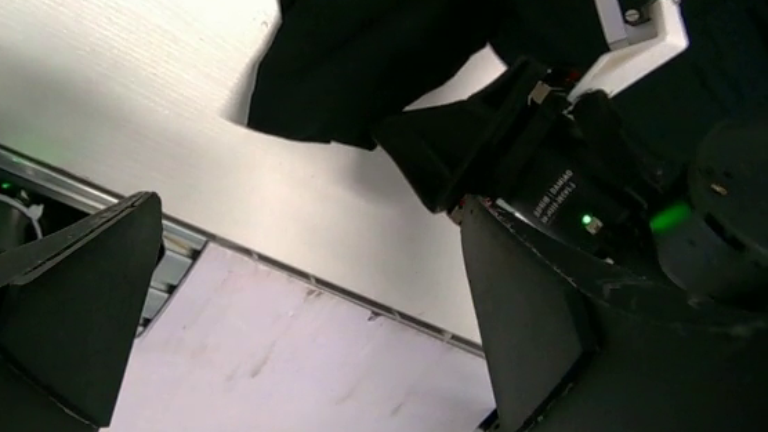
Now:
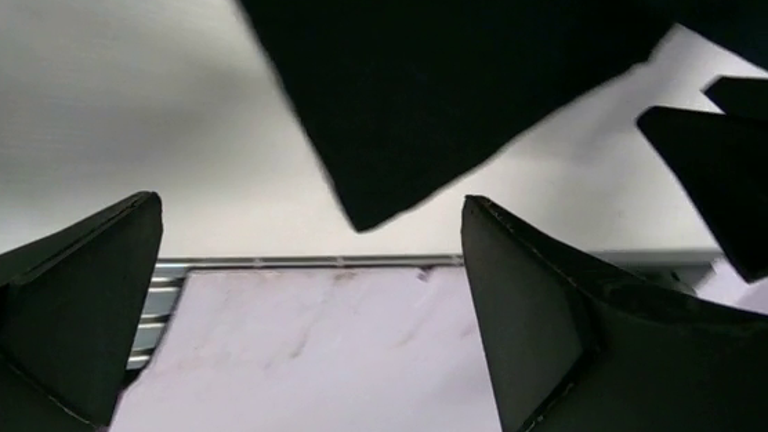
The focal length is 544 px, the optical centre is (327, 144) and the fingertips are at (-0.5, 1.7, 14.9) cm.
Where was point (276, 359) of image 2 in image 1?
[239, 372]
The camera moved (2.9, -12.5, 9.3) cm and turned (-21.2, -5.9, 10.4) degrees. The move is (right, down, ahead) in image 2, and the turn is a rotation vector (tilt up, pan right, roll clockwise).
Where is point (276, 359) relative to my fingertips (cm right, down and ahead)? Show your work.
Same point in image 1: (239, 372)
Lens distortion: small
Without the rotation = (239, 372) rotated by (21.2, 5.9, -10.4) degrees = (322, 165)
Shift in y = 165 - 359 = -194 px
Pixels from centre = 165 - 144 = 21 px
Depth = (focal length × move down - pixels from centre × move ahead) / shift = (544 × (-12.5) - 21 × 9.3) / (-194) = (-6800 - 195.3) / (-194) = -6995.3 / (-194) = 36.1 cm
Right of the camera = (x - centre x) × depth / focal length = (276 - 327) × 36.1 / 544 = -3.4 cm
Down from the camera = (y - centre y) × depth / focal length = (359 - 144) × 36.1 / 544 = 14.3 cm
From the fingertips = (right, down, depth) - fingertips = (-3.4, 14.3, 36.1) - (-0.5, 1.7, 14.9) = (-2.9, 12.6, 21.2) cm
Between the fingers? no
